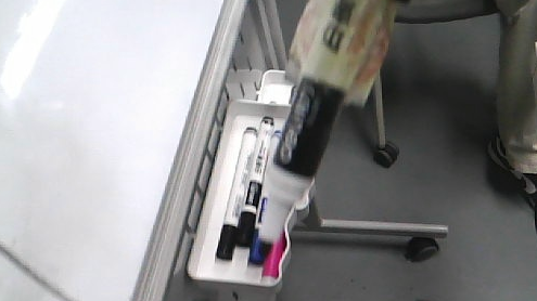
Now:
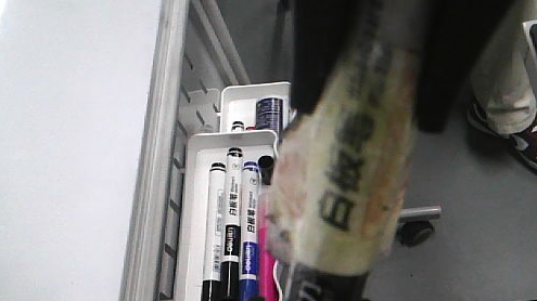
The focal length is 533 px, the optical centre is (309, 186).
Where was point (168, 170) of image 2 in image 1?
[216, 107]
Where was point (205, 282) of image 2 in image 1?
[225, 226]
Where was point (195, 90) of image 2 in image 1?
[242, 68]
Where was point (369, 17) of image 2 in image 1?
moved
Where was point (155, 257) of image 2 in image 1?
[196, 171]
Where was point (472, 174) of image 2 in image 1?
[483, 204]
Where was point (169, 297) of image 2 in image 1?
[193, 231]
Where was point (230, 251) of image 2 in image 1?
[250, 203]
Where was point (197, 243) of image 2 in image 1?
[224, 191]
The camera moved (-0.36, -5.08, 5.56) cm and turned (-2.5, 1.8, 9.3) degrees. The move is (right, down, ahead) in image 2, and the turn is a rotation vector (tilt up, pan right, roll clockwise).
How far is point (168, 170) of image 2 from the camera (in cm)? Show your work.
Match in image 1: (216, 107)
Lens distortion: small
With the camera's turn undone = (216, 107) rotated by (2.5, -1.8, -9.3) degrees = (184, 100)
Parallax in y = 100 - 170 = -70 px
Pixels from centre = 100 - 186 = -86 px
Depth = (focal length * move down - pixels from centre * move ahead) / parallax = (533 * (-5.08) - (-86) * 5.56) / (-70) = (-2707.64 - (-478.16)) / (-70) = -2229.48 / (-70) = 31.8 cm
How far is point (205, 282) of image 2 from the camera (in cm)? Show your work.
Match in image 1: (225, 226)
Lens distortion: small
With the camera's turn undone = (225, 226) rotated by (2.5, -1.8, -9.3) degrees = (214, 217)
Parallax in y = 217 - 282 = -65 px
Pixels from centre = 217 - 186 = 31 px
Depth = (focal length * move down - pixels from centre * move ahead) / parallax = (533 * (-5.08) - 31 * 5.56) / (-65) = (-2707.64 - 172.36) / (-65) = -2880 / (-65) = 44.3 cm
